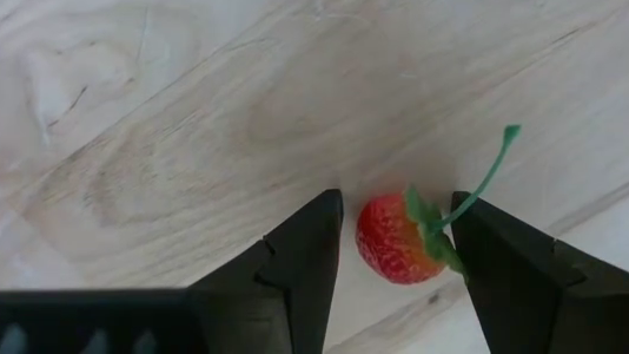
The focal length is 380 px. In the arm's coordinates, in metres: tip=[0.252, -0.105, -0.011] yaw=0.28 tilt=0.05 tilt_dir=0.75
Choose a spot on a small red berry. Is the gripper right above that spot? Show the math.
Small red berry: at (396, 238)
Going straight down, the gripper lands at: (397, 211)
Offset right in the image ≈ -0.002 m
Offset up in the image ≈ -0.003 m
Image right, in the arm's axes = (cos(yaw), sin(yaw)) = (cos(0.28), sin(0.28)) = (0.961, 0.276)
Image up, in the arm's axes = (-sin(yaw), cos(yaw)) = (-0.276, 0.961)
Move = offset right × image right + offset up × image up = -0.002 × (0.961, 0.276) + (-0.003) × (-0.276, 0.961) = (-0.001, -0.003) m
Goal = tip + move = (0.252, -0.105) + (-0.001, -0.003) = (0.251, -0.108) m
Distance to move = √((-0.001)² + (-0.003)²) = 0.003 m
Lined up (within 0.02 m)? 0.003 < 0.02, so yes
